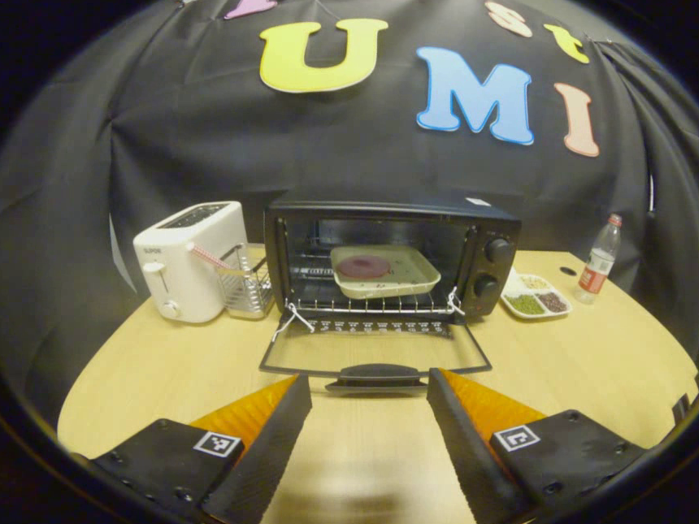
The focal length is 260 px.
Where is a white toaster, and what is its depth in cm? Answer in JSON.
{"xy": [189, 261], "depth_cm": 32.3}
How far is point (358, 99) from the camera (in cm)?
51.0
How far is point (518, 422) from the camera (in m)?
0.072
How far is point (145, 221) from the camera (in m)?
0.595
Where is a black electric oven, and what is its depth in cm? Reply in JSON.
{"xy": [482, 232], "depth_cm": 31.5}
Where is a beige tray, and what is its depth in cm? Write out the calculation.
Pixel: (409, 273)
Opposite edges: (333, 273), (435, 269)
Size in the image = sqrt((435 - 333)^2 + (273 - 269)^2) = 102 px
Physical size: about 15.9 cm
Distance from the camera = focal length * physical size / size in the image = 260 * 15.9 / 102 = 40.5 cm
